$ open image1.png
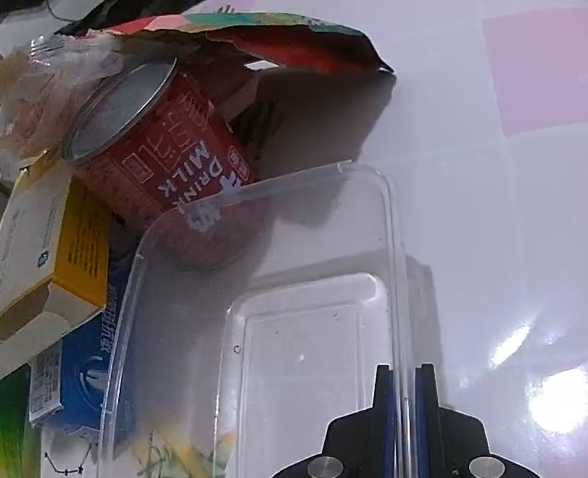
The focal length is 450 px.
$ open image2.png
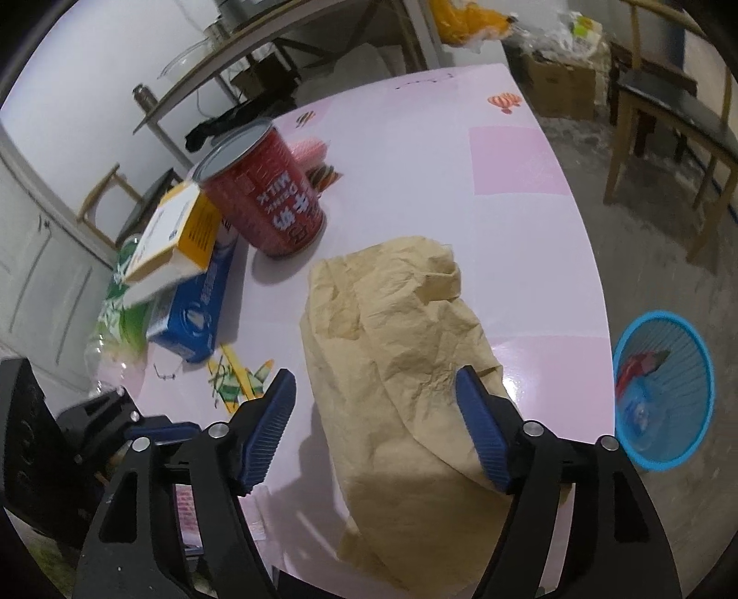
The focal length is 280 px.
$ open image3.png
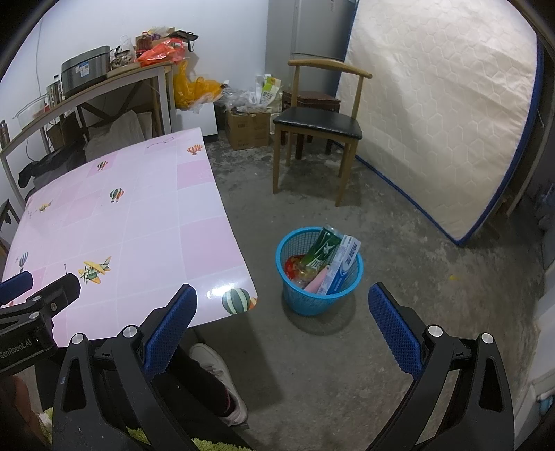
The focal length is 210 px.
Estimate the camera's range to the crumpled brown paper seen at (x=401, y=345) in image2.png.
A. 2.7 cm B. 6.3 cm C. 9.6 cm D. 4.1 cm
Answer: C.
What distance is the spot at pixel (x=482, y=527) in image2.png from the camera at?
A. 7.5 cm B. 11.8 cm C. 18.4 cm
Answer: A.
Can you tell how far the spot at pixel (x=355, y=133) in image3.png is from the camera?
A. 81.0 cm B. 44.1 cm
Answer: A.
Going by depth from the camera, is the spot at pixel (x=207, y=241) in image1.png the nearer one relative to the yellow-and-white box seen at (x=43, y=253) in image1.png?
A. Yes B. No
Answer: B.
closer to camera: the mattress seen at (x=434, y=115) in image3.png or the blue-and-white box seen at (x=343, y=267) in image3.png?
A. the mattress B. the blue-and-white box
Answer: B.
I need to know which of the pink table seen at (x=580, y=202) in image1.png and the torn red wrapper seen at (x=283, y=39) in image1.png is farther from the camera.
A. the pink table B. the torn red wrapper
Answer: B.
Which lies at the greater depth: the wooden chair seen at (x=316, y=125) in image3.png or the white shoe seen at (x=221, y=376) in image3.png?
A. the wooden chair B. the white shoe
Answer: A.
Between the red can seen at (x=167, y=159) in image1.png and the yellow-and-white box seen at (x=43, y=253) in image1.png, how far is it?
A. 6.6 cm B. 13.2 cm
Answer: A.
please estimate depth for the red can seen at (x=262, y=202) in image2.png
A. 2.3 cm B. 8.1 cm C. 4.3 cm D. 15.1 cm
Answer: D.
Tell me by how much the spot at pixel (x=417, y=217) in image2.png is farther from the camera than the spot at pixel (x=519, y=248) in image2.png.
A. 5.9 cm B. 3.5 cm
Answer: B.
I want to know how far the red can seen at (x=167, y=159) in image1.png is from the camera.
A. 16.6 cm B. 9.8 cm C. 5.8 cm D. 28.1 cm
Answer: A.
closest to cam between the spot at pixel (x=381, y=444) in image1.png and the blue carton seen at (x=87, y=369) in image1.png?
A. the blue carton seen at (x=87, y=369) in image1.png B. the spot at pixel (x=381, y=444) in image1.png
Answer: B.
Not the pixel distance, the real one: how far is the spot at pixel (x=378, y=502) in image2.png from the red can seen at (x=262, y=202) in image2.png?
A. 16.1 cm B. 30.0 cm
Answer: A.
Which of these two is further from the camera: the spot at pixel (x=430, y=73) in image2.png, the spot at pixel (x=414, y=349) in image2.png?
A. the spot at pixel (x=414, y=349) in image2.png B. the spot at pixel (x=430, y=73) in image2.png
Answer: B.
